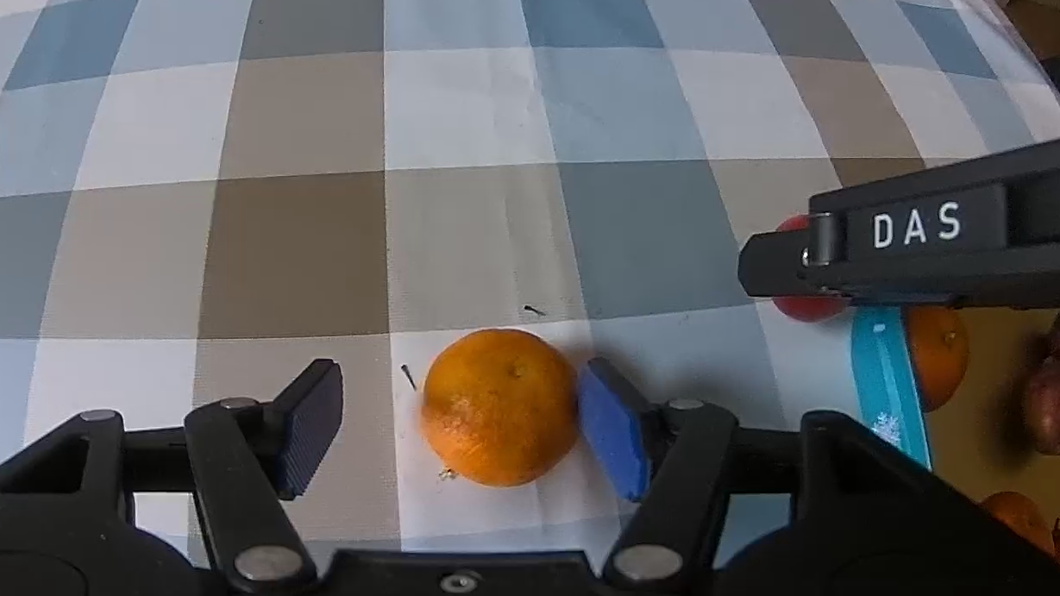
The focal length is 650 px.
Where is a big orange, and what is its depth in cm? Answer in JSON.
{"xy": [497, 394], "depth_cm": 15.7}
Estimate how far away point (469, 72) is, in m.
0.266
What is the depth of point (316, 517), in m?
0.170
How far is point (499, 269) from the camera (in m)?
0.218
